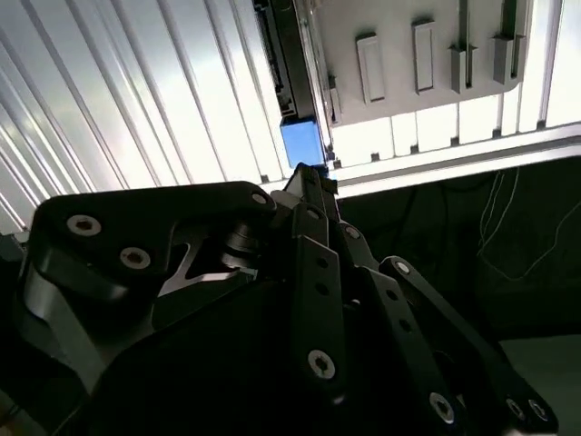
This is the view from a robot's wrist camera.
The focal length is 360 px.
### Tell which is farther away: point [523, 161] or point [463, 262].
point [463, 262]

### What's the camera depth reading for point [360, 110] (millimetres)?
336

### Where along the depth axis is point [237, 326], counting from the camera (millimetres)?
74

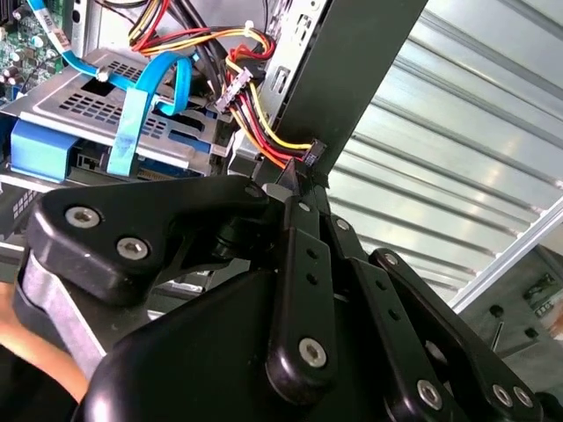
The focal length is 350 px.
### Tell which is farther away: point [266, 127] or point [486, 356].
point [266, 127]

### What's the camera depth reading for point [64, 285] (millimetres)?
66

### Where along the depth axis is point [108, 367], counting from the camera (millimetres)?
54

